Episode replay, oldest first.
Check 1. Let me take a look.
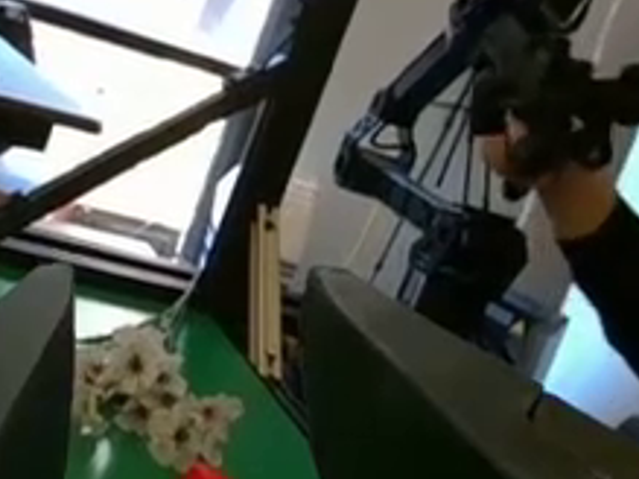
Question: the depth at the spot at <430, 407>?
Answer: Approximately 8 centimeters

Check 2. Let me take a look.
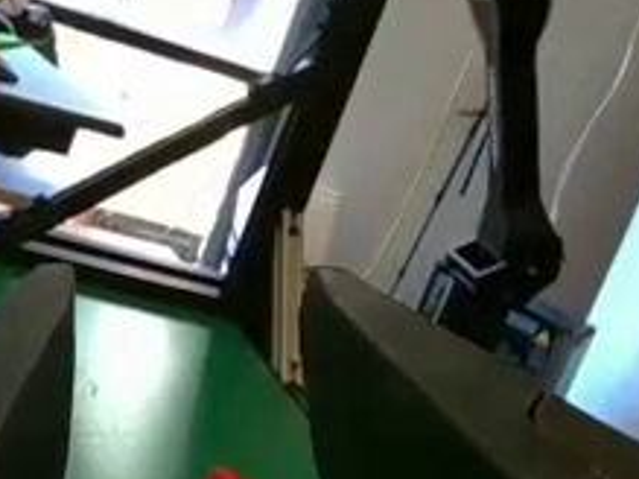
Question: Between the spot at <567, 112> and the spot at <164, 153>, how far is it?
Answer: Approximately 312 centimeters

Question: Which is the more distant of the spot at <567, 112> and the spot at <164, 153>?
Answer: The spot at <567, 112>

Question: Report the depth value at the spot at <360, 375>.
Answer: Approximately 10 centimeters

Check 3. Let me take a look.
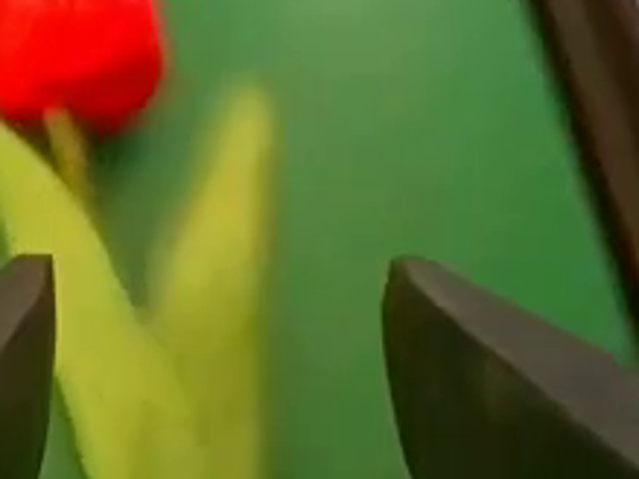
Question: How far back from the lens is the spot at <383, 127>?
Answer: Approximately 19 centimeters

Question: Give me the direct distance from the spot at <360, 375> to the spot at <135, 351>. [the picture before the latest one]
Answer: Approximately 66 centimeters

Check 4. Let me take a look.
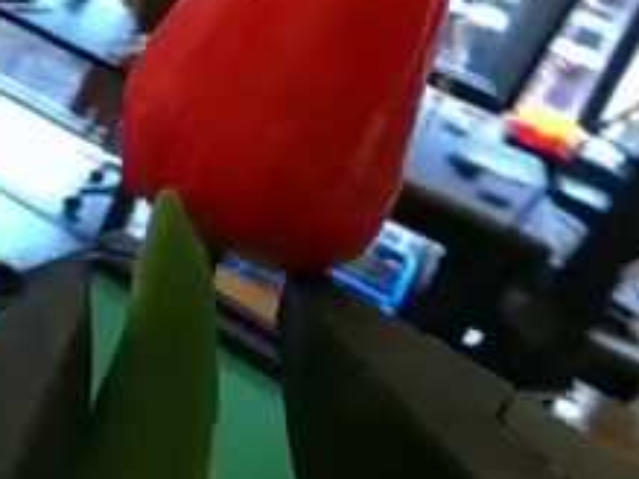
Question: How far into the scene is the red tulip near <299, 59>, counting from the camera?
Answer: Approximately 10 centimeters

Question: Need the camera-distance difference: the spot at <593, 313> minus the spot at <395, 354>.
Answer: Approximately 73 centimeters

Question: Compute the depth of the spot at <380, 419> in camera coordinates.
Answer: Approximately 8 centimeters

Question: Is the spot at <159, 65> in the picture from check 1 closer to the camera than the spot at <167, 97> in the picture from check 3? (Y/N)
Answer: N

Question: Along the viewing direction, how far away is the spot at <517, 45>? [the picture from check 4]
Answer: Approximately 130 centimeters

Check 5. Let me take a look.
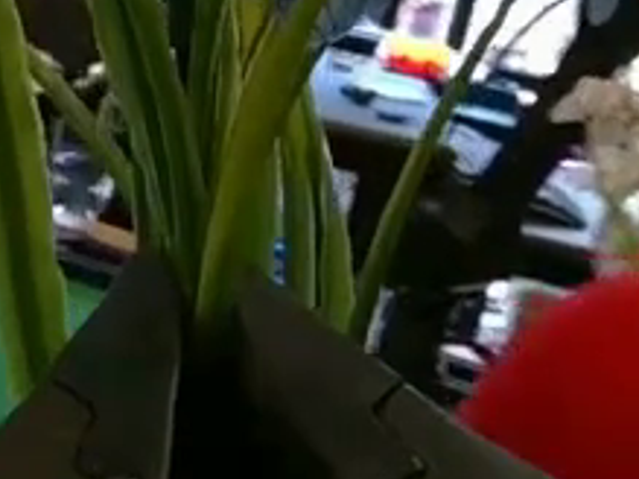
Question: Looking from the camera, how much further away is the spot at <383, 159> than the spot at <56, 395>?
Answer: Approximately 114 centimeters

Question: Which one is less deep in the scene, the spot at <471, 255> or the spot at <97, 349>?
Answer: The spot at <97, 349>

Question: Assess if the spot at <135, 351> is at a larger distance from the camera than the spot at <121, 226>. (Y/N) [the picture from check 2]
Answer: N

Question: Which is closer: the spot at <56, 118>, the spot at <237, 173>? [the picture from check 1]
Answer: The spot at <237, 173>

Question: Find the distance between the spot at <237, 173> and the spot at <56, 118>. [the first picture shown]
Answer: Approximately 31 centimeters

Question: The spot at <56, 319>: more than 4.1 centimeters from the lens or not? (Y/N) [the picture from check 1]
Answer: Y

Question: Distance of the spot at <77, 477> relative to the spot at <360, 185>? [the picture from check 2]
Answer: Approximately 310 centimeters

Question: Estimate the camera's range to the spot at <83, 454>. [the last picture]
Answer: Approximately 6 centimeters

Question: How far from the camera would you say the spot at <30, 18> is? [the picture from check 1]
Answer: Approximately 335 centimeters

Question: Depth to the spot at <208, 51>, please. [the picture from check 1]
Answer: Approximately 359 centimeters

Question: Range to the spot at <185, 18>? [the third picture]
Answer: Approximately 19 centimeters

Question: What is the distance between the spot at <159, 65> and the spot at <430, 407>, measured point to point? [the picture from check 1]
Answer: Approximately 358 centimeters

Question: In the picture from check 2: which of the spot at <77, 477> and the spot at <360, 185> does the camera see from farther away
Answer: The spot at <360, 185>

